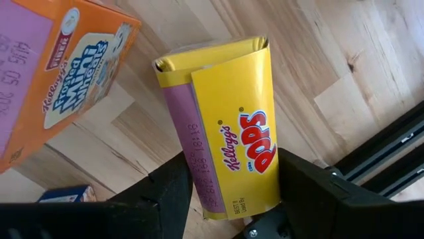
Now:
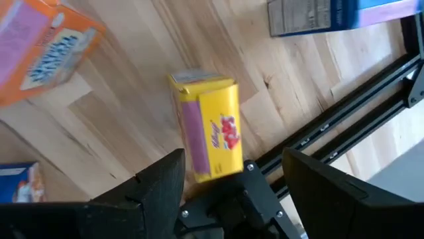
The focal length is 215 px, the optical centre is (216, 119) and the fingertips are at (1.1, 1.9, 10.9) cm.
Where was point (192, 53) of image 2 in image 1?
[249, 34]
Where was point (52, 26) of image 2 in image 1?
[62, 33]
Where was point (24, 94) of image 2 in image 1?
[55, 129]
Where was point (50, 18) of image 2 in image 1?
[56, 21]
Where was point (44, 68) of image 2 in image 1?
[71, 92]
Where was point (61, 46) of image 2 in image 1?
[87, 58]
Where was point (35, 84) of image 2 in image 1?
[65, 115]
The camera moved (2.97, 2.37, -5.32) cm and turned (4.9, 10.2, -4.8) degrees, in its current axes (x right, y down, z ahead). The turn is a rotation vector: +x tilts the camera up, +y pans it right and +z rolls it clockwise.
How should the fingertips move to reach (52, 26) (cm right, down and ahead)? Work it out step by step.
Match in image 1: (62, 33)
Lens distortion: small
Without the rotation = (62, 33) rotated by (-4.9, -10.2, 4.8) degrees = (11, 26)
Shift in x = 11 - 52 = -41 px
Pixels from centre = 11 - 216 = -205 px
Depth = (focal length * move right - pixels from centre * move ahead) / shift = (215 * 2.97 - (-205) * (-5.32)) / (-41) = (638.55 - 1090.6) / (-41) = -452.05 / (-41) = 11.0 cm
Right of the camera = (x - centre x) * depth / focal length = (52 - 216) * 11.0 / 215 = -8.4 cm
Down from the camera = (y - centre y) * depth / focal length = (26 - 119) * 11.0 / 215 = -4.8 cm
From the fingertips = (right, down, depth) - fingertips = (-8.4, -4.8, 11.0) - (1.1, 1.9, 10.9) = (-9.5, -6.7, 0.1) cm
Between the fingers? no
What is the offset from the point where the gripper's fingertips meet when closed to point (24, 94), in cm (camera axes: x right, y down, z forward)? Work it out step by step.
Match in image 1: (55, 129)
Lens distortion: small
Without the rotation = (55, 129) rotated by (-4.9, -10.2, 4.8) degrees = (-17, 133)
Shift in x = -17 - 24 = -41 px
Pixels from centre = -17 - 216 = -233 px
Depth = (focal length * move right - pixels from centre * move ahead) / shift = (215 * 2.97 - (-233) * (-5.32)) / (-41) = (638.55 - 1239.56) / (-41) = -601.01 / (-41) = 14.7 cm
Right of the camera: about -13.3 cm
Down from the camera: about -1.8 cm
From the fingertips = (right, down, depth) - fingertips = (-13.3, -1.8, 14.7) - (1.1, 1.9, 10.9) = (-14.4, -3.7, 3.8) cm
Between the fingers? no
